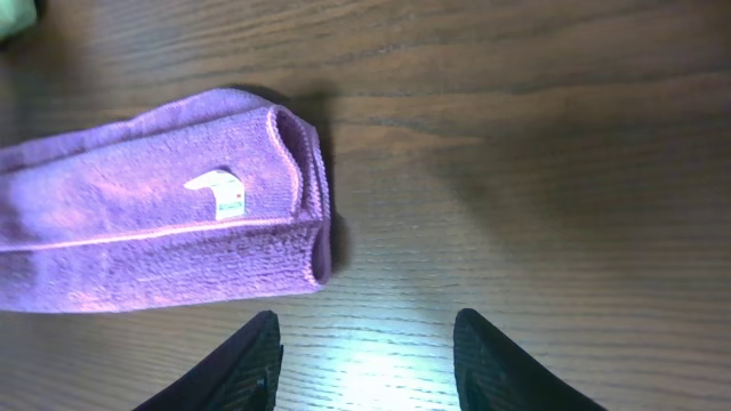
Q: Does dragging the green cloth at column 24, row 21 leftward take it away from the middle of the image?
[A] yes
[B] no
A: [A] yes
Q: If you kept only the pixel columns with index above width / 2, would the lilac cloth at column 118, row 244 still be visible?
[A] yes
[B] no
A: [B] no
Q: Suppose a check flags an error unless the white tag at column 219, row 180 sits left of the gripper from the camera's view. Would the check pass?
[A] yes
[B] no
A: [A] yes
